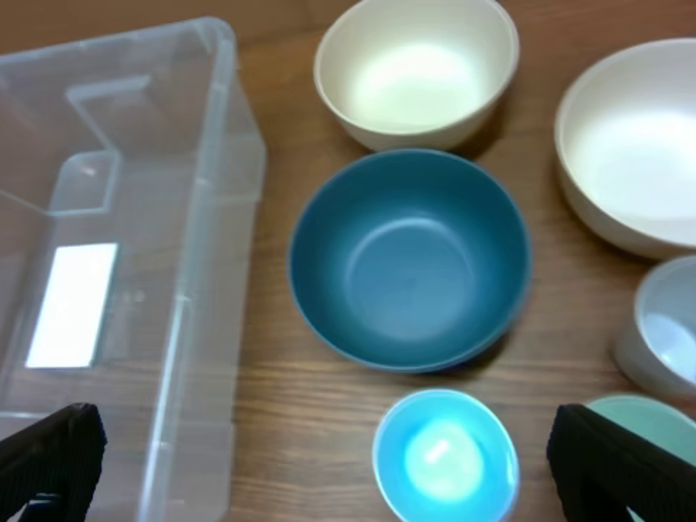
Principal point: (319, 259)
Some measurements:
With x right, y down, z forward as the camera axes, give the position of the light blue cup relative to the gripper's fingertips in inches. 3.3, 3.8, 8.8
